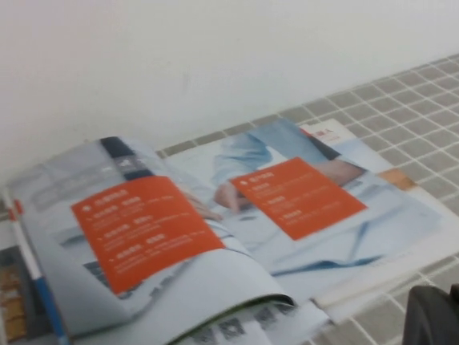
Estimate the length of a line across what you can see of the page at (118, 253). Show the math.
Physical size ≈ 16.5 cm
Opposite edges: (49, 285), (212, 211)
Size in the image = √((212 - 49)² + (285 - 211)²) = 179 px
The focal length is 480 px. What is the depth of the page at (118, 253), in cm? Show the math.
Depth = focal length · physical size / size in the image = 480 · 16.5 / 179 = 44.2 cm
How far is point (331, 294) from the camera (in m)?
0.451
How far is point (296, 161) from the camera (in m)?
0.615
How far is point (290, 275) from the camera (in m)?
0.468
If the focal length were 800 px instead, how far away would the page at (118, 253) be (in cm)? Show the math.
Depth = focal length · physical size / size in the image = 800 · 16.5 / 179 = 73.7 cm
